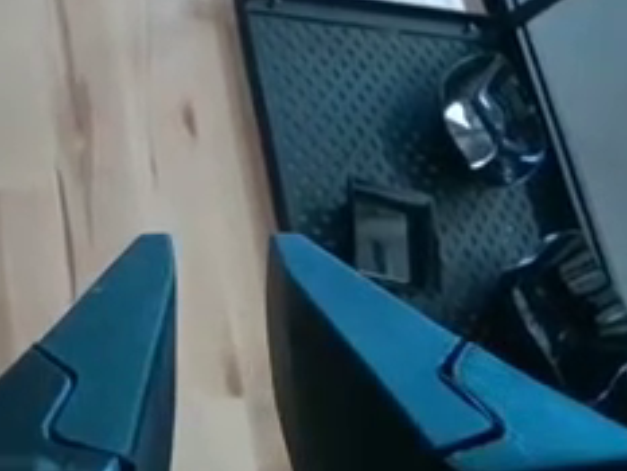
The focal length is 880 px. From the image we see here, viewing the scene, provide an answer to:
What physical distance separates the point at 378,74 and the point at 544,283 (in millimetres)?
167

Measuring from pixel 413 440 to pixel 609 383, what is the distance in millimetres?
534

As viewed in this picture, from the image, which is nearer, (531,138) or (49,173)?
(49,173)

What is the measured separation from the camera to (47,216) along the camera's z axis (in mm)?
426

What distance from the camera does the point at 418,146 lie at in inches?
23.22

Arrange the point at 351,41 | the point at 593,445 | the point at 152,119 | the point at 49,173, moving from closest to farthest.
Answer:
1. the point at 593,445
2. the point at 49,173
3. the point at 152,119
4. the point at 351,41

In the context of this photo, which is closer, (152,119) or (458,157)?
(152,119)

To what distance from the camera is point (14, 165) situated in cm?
42.4

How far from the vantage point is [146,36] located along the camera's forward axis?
49.5cm

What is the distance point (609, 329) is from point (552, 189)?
10.5 cm

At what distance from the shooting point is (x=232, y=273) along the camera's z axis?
1.576ft

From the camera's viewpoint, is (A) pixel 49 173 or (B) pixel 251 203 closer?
(A) pixel 49 173

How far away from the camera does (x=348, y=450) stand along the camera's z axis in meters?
0.08

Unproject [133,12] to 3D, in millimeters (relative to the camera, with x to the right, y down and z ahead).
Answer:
(-105, -130, 494)

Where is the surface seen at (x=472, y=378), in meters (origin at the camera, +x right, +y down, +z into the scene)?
(0.012, 0.011, 0.074)

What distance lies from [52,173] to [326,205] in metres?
0.17

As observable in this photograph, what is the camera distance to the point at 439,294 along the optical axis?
1.826 ft

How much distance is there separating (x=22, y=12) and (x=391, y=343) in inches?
16.77

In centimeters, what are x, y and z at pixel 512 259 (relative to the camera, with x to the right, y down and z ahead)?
(12.5, 1.3, 60.4)

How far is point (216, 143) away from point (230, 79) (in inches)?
1.84

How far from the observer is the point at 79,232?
434mm

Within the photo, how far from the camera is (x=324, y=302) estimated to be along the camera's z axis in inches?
3.48

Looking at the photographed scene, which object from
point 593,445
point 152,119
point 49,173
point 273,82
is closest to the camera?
point 593,445
